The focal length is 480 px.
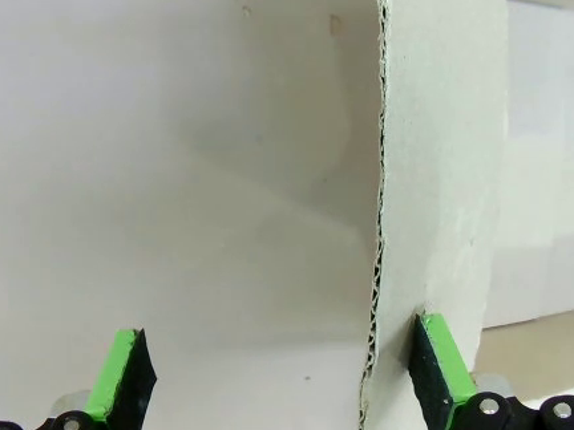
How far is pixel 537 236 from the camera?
0.34 m

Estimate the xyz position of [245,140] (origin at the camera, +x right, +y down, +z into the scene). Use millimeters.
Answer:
(-25, -46, 291)

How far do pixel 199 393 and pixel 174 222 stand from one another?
0.14 meters

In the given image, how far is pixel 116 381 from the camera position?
0.11m

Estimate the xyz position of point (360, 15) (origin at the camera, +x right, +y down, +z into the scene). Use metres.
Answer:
(0.047, -0.122, 0.278)

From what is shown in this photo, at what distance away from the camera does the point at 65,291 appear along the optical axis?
30.2cm

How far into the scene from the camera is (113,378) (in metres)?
0.11

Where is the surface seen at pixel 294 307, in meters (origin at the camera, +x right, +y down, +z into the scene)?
(0.006, 0.064, 0.330)

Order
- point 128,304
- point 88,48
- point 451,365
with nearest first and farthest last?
point 451,365
point 88,48
point 128,304

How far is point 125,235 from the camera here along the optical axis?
29.7cm

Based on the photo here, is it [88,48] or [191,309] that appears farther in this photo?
[191,309]

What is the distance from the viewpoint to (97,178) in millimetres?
284

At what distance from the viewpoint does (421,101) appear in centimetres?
12.6

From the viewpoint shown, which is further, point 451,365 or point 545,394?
point 545,394

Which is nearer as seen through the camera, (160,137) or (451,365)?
(451,365)

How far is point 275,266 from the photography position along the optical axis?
0.32 meters

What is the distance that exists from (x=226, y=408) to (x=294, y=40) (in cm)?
26.8

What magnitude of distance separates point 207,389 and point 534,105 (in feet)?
1.03

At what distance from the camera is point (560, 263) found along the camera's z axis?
354 mm

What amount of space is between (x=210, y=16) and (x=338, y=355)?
25.0 cm

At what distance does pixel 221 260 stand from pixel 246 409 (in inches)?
5.01

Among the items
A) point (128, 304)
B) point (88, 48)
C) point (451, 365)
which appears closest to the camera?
point (451, 365)

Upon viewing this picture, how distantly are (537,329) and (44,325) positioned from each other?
14.88 inches
